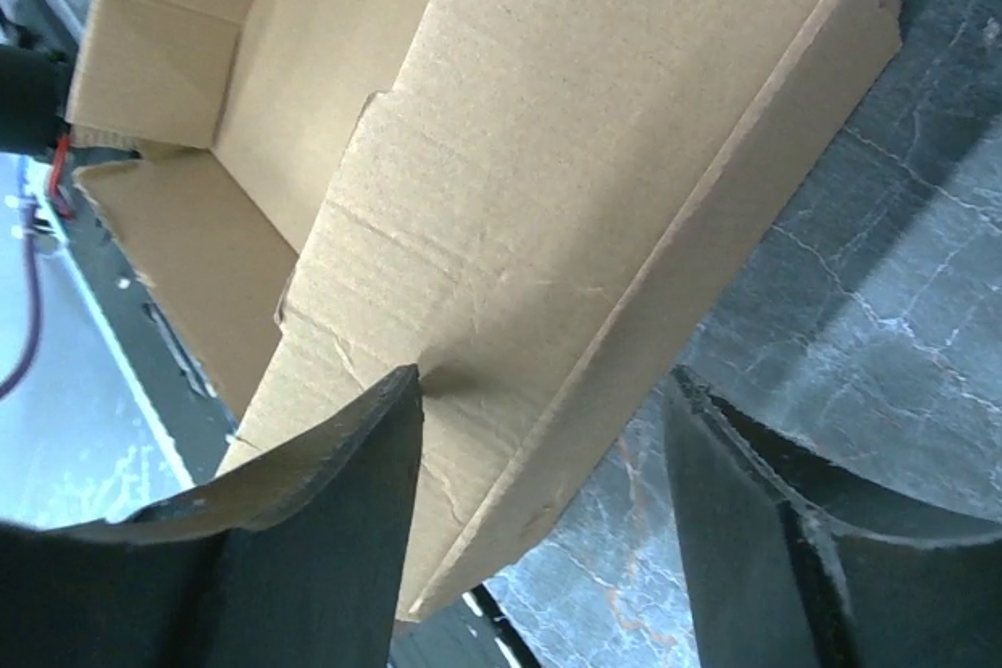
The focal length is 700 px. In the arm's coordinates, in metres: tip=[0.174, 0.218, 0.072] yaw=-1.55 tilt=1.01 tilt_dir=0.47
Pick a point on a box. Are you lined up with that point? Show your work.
Box: pixel (497, 108)
Going straight down, the gripper lands at: (540, 379)
Error right in the image ≈ 0.003 m
Error up in the image ≈ 0.053 m
Image right, in the arm's axes = (cos(yaw), sin(yaw)) = (cos(-1.55), sin(-1.55)) = (0.021, -1.000)
Image up, in the arm's axes = (-sin(yaw), cos(yaw)) = (1.000, 0.021)
Move = error right × image right + error up × image up = 0.003 × (0.021, -1.000) + 0.053 × (1.000, 0.021) = (0.053, -0.002) m
New position = tip + move = (0.174, 0.218) + (0.053, -0.002) = (0.227, 0.216) m
Length of the move = √(0.053² + (-0.002)²) = 0.053 m
Lined up (within 0.02 m)? 0.053 ≥ 0.02, so no
